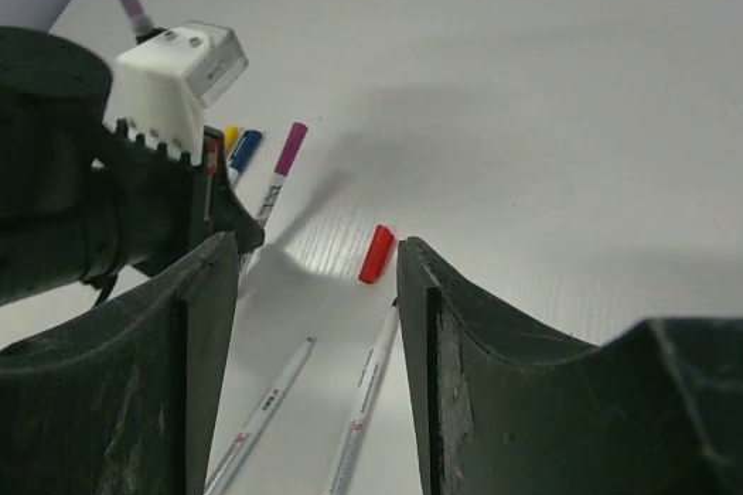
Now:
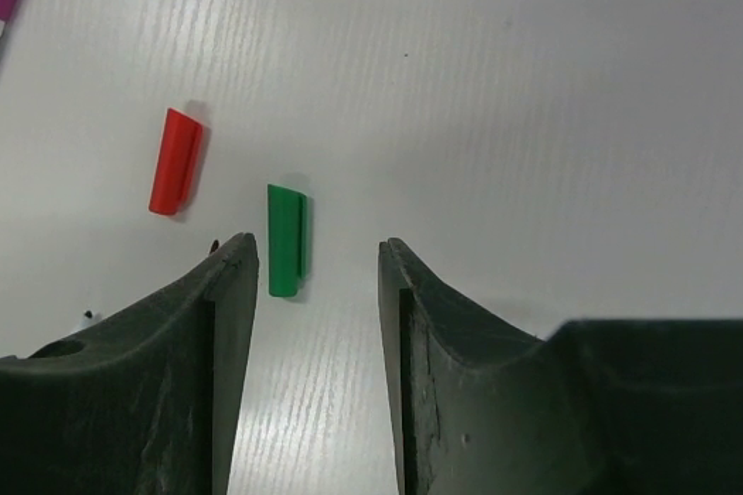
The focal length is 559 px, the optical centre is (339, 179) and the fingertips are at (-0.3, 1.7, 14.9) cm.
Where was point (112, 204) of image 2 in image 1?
[335, 277]
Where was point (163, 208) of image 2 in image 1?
[367, 278]
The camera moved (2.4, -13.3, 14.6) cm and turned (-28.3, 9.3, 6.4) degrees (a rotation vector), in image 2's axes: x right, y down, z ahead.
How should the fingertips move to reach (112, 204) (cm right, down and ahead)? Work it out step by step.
Match in image 1: (335, 277)
Lens distortion: small
Corrected for the turn = (335, 277) rotated by (28.3, -9.3, -6.4) degrees = (235, -2)
Shift in y = -2 - 204 = -206 px
Pixels from centre = -2 - 179 = -181 px
Depth = (focal length * move down - pixels from centre * move ahead) / shift = (559 * (-13.3) - (-181) * 14.6) / (-206) = (-7434.7 - (-2642.6)) / (-206) = -4792.1 / (-206) = 23.3 cm
Right of the camera = (x - centre x) * depth / focal length = (112 - 339) * 23.3 / 559 = -9.5 cm
Down from the camera = (y - centre y) * depth / focal length = (204 - 179) * 23.3 / 559 = 1.0 cm
Offset = (right, down, depth) - fingertips = (-9.5, 1.0, 23.3) - (-0.3, 1.7, 14.9) = (-9.2, -0.7, 8.4) cm
If I closed now, would that point be between the fingertips? no
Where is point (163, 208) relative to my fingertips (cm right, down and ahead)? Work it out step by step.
Match in image 1: (367, 278)
Lens distortion: small
Corrected for the turn = (367, 278) rotated by (28.3, -9.3, -6.4) degrees = (269, -4)
Shift in y = -4 - 208 = -212 px
Pixels from centre = -4 - 179 = -183 px
Depth = (focal length * move down - pixels from centre * move ahead) / shift = (559 * (-13.3) - (-183) * 14.6) / (-212) = (-7434.7 - (-2671.8)) / (-212) = -4762.9 / (-212) = 22.5 cm
Right of the camera = (x - centre x) * depth / focal length = (163 - 339) * 22.5 / 559 = -7.1 cm
Down from the camera = (y - centre y) * depth / focal length = (208 - 179) * 22.5 / 559 = 1.2 cm
Offset = (right, down, depth) - fingertips = (-7.1, 1.2, 22.5) - (-0.3, 1.7, 14.9) = (-6.8, -0.5, 7.6) cm
If I closed now, would that point be between the fingertips? no
